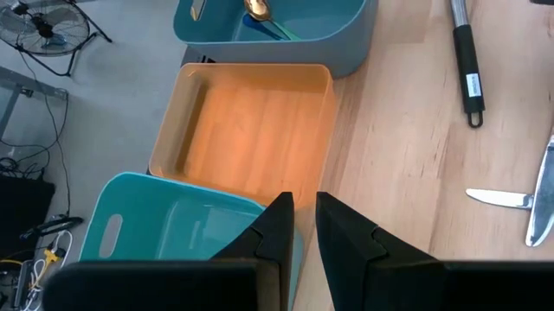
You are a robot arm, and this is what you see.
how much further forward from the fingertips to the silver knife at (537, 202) Approx. 15.5 cm.
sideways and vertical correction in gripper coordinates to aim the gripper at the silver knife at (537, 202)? Move 25.3 cm to the right and 8.4 cm down.
